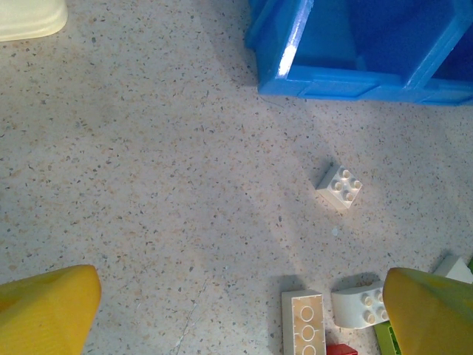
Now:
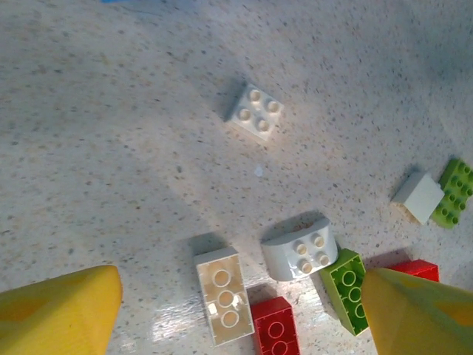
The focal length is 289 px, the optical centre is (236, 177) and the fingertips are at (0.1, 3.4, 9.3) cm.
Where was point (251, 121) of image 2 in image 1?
[340, 192]
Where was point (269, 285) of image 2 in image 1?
[333, 332]
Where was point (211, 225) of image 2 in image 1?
[296, 269]
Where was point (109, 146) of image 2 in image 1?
[234, 191]
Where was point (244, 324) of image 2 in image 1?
out of view
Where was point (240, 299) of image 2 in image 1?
[319, 335]
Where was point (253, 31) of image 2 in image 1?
[341, 129]
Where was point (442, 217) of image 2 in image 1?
out of view
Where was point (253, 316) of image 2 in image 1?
[327, 354]
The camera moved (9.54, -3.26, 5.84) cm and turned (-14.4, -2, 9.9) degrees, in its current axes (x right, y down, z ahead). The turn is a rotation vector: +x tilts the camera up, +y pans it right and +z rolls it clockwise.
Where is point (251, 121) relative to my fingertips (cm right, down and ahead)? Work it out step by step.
In image 1: (340, 192)
Lens distortion: small
Without the rotation = (340, 192) rotated by (14.4, 2, -9.9) degrees = (349, 99)
Disparity in x = 349 − 251 = 98 px
Pixels from centre = 349 − 236 = 113 px
Depth = (focal length × move right − pixels from centre × move ahead) / disparity = (289 × 9.54 − 113 × 5.84) / 98 = (2757.06 − 659.92) / 98 = 2097.14 / 98 = 21.4 cm
Right of the camera = (x − centre x) × depth / focal length = (251 − 236) × 21.4 / 289 = 1.1 cm
Down from the camera = (y − centre y) × depth / focal length = (121 − 177) × 21.4 / 289 = -4.1 cm
Offset = (right, down, depth) − fingertips = (1.1, -4.1, 21.4) − (0.1, 3.4, 9.3) = (1.0, -7.5, 12.1) cm
Between the fingers? no
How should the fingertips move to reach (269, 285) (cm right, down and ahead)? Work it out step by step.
In image 1: (333, 332)
Lens distortion: small
Without the rotation = (333, 332) rotated by (14.4, 2, -9.9) degrees = (353, 232)
Disparity in x = 353 − 269 = 84 px
Pixels from centre = 353 − 236 = 117 px
Depth = (focal length × move right − pixels from centre × move ahead) / disparity = (289 × 9.54 − 117 × 5.84) / 84 = (2757.06 − 683.28) / 84 = 2073.78 / 84 = 24.7 cm
Right of the camera = (x − centre x) × depth / focal length = (269 − 236) × 24.7 / 289 = 2.8 cm
Down from the camera = (y − centre y) × depth / focal length = (285 − 177) × 24.7 / 289 = 9.2 cm
Offset = (right, down, depth) − fingertips = (2.8, 9.2, 24.7) − (0.1, 3.4, 9.3) = (2.7, 5.8, 15.4) cm
Between the fingers? no
